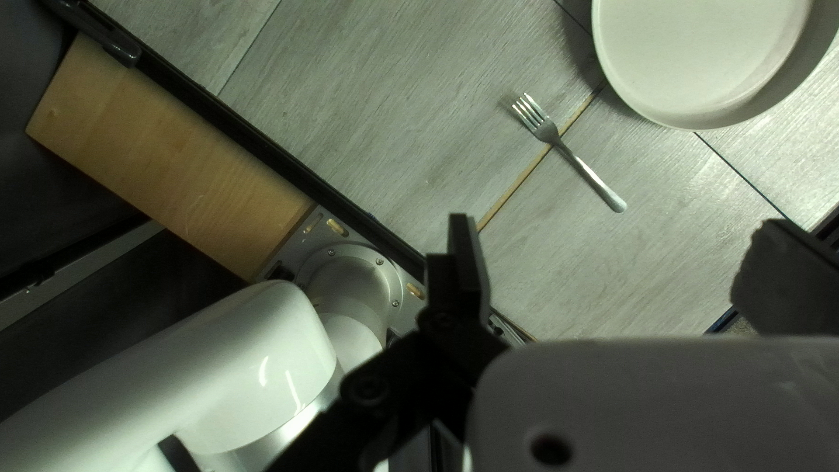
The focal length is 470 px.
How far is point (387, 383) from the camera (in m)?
0.096
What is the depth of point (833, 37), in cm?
46.8
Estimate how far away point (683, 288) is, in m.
0.570
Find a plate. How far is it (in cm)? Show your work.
Pixel: (695, 59)
Edges: (601, 65), (817, 65)
Size in the image = 817 - 601 = 216 px
Physical size ≈ 21.8 cm
Depth = focal length · physical size / size in the image = 470 · 21.8 / 216 = 47.4 cm
